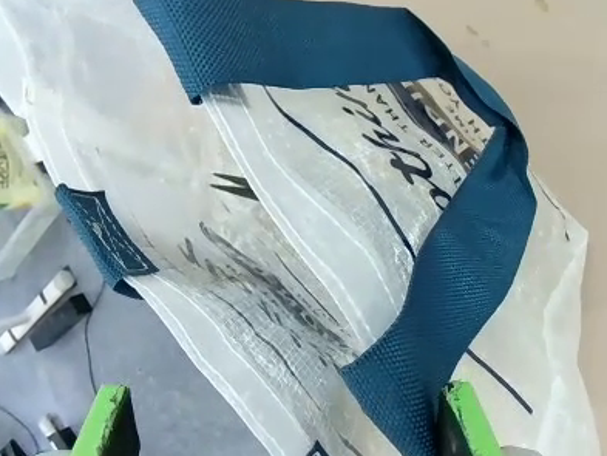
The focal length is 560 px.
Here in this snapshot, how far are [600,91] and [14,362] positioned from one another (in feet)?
5.80

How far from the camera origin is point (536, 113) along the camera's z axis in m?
0.40

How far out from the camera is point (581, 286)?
1.296ft

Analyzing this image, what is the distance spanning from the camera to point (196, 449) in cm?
144.1

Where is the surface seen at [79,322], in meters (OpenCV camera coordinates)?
(-0.641, 0.271, 1.505)

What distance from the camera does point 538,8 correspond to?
15.10 inches

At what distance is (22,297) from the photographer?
63.22 inches

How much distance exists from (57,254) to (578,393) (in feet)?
4.84

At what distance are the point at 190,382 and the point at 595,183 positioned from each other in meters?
1.24

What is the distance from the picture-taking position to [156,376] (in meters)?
1.45

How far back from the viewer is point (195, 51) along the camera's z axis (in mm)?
142

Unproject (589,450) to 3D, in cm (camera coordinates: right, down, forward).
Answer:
(23.5, 18.2, 39.4)

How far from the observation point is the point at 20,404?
1623 millimetres

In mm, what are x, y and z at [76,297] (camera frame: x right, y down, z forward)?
(-642, 197, 1491)

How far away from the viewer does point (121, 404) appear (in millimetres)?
122

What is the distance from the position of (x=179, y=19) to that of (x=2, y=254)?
5.239 ft

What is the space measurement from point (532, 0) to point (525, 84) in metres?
0.07

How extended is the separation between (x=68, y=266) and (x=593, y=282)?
144.8 centimetres

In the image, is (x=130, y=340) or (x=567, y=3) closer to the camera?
(x=567, y=3)
